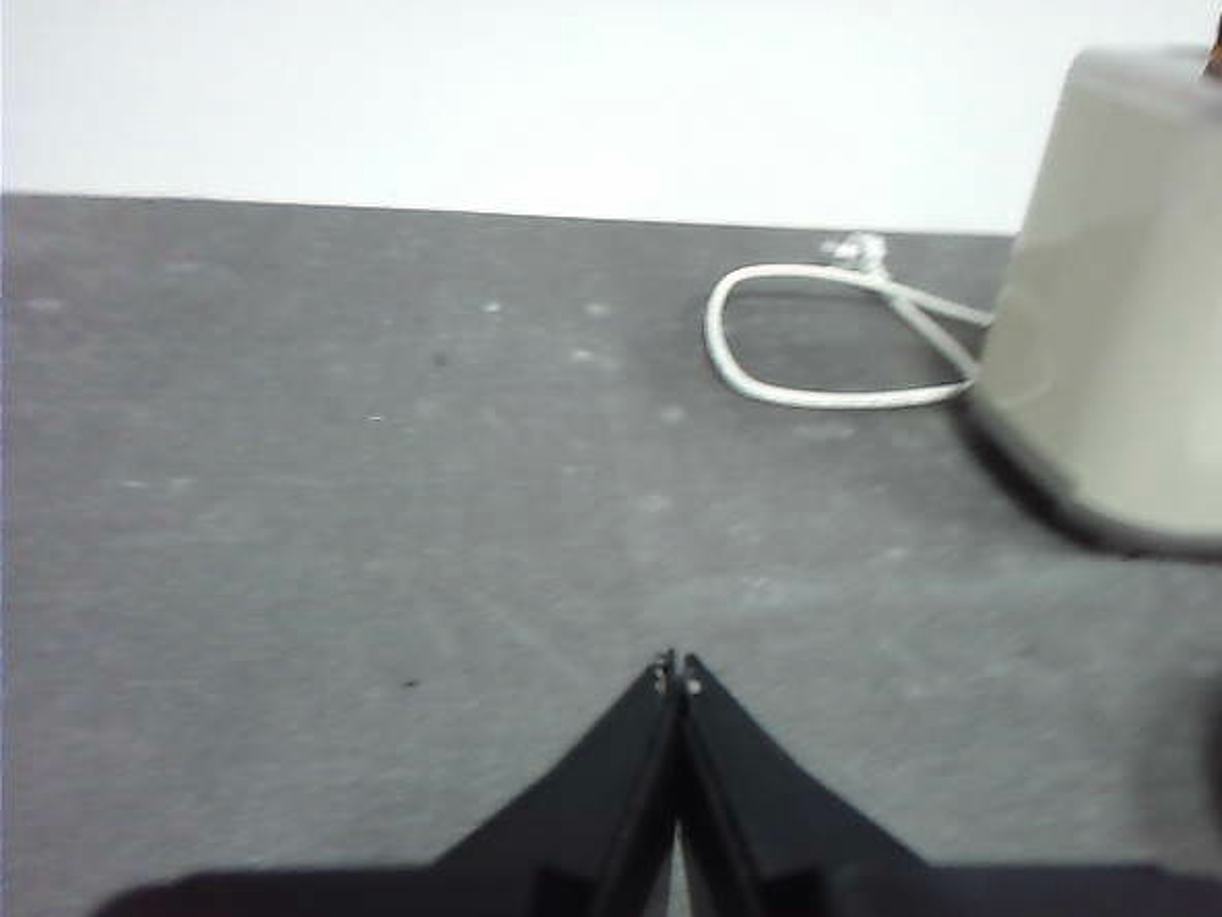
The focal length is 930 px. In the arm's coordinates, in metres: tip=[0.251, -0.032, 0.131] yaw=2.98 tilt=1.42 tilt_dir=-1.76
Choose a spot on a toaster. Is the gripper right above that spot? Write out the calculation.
Toaster: pixel (1165, 310)
Going straight down, the gripper lands: below the picture
Error right in the picture ≈ 0.183 m
Error up in the picture ≈ 0.234 m
Picture right, in the arm's axes = (cos(yaw), sin(yaw)) = (cos(2.98), sin(2.98)) = (-0.987, 0.161)
Picture up, in the arm's axes = (-sin(yaw), cos(yaw)) = (-0.161, -0.987)
Move = error right * picture right + error up * picture up = 0.183 * (-0.987, 0.161) + 0.234 * (-0.161, -0.987) = (-0.218, -0.201) m
Target = tip + move = (0.251, -0.032) + (-0.218, -0.201) = (0.033, -0.233) m
Distance to move = sqrt((-0.218)^2 + (-0.201)^2) = 0.297 m
Lined up (within 0.02 m)? 0.297 >= 0.02, so no
